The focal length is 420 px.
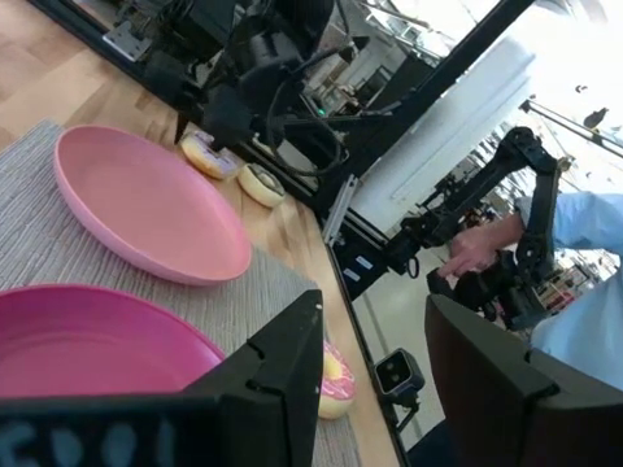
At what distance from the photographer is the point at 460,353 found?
0.083 metres

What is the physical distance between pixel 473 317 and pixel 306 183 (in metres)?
0.740

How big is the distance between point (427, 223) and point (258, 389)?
0.822 m

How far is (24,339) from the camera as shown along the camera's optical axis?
215 millimetres

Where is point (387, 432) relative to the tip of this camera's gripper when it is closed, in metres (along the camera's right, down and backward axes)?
(0.057, 0.176, -0.297)

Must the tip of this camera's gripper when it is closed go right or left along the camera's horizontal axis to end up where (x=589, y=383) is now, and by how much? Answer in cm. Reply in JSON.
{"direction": "right", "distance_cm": 2.5}

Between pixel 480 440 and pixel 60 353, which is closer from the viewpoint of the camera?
pixel 480 440

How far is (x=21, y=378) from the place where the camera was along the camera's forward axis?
20.3cm

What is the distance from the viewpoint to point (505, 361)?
6.9 cm

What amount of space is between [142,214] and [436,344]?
0.334 metres

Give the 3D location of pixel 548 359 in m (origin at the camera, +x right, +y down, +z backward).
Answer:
(0.041, 0.022, -0.069)

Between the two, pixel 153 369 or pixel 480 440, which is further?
pixel 153 369

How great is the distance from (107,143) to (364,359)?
351mm

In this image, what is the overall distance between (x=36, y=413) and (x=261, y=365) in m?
0.035

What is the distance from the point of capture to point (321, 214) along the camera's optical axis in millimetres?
824

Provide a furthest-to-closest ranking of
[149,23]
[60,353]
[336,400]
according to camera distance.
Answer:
[149,23] > [336,400] > [60,353]

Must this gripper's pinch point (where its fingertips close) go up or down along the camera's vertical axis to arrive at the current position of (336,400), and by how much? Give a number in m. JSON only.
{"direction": "down", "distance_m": 0.122}

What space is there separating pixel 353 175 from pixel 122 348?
2.103ft

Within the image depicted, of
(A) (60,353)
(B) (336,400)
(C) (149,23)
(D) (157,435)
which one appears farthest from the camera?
(C) (149,23)

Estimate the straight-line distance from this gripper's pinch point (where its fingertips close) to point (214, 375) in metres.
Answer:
0.055

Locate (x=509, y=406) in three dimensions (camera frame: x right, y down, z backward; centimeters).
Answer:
(3.2, 2.8, -6.5)

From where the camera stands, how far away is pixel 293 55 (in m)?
0.432

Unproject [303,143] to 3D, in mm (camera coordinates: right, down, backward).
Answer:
(-15, -187, -875)

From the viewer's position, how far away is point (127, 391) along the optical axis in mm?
237

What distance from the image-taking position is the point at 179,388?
261 mm

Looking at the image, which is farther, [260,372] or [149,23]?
[149,23]

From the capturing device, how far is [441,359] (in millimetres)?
92
